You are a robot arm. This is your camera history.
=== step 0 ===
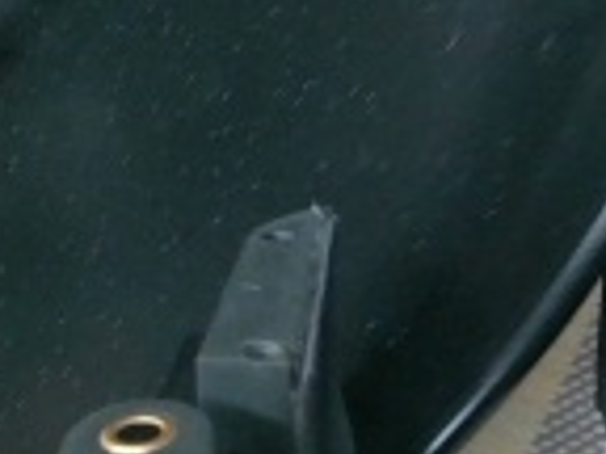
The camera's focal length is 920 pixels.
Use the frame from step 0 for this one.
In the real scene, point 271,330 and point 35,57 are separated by 16.8 centimeters, point to point.
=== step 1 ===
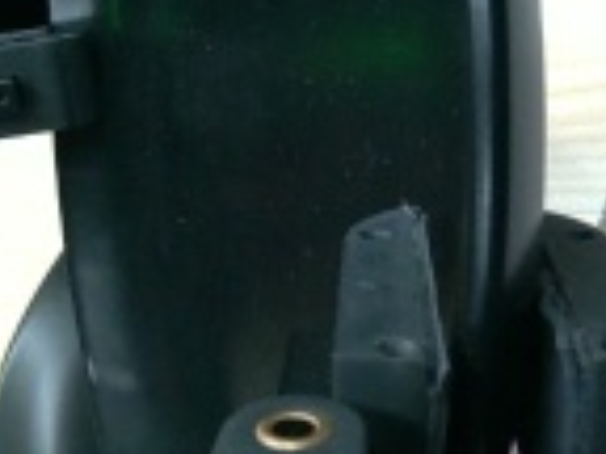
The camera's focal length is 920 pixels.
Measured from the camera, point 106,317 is 25.9 centimeters away.
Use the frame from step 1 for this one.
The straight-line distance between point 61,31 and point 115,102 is 2.6 centimeters.
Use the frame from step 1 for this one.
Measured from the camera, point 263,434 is 7.1 centimeters away.
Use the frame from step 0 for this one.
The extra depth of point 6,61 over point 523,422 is 7.3 centimeters.
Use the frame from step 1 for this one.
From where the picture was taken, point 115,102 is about 24.4 centimeters away.
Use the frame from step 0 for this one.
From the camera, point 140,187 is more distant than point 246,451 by 12.3 centimeters.
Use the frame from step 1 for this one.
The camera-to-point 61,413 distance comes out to 34.6 centimeters.
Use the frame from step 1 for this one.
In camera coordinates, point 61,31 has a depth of 25.2 centimeters.
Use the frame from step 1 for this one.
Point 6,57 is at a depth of 23.3 centimeters.
